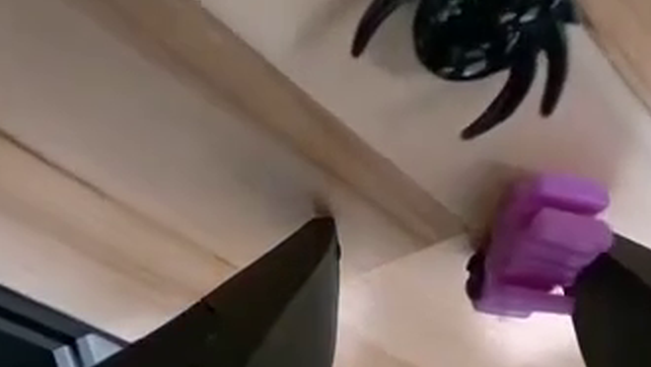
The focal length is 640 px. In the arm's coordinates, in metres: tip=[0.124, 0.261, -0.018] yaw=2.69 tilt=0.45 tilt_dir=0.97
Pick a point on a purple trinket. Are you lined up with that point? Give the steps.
Purple trinket: pixel (541, 249)
Going straight down, the gripper lands at: (464, 241)
Error right in the picture ~ 0.010 m
Error up in the picture ~ 0.013 m
Picture right, in the arm's axes = (cos(yaw), sin(yaw)) = (cos(2.69), sin(2.69)) = (-0.900, 0.436)
Picture up, in the arm's axes = (-sin(yaw), cos(yaw)) = (-0.436, -0.900)
Move = error right * picture right + error up * picture up = 0.010 * (-0.900, 0.436) + 0.013 * (-0.436, -0.900) = (-0.015, -0.007) m
New position = tip + move = (0.124, 0.261) + (-0.015, -0.007) = (0.109, 0.254) m
Distance to move = sqrt((-0.015)**2 + (-0.007)**2) = 0.017 m
Lined up (within 0.02 m)? 0.017 < 0.02, so yes
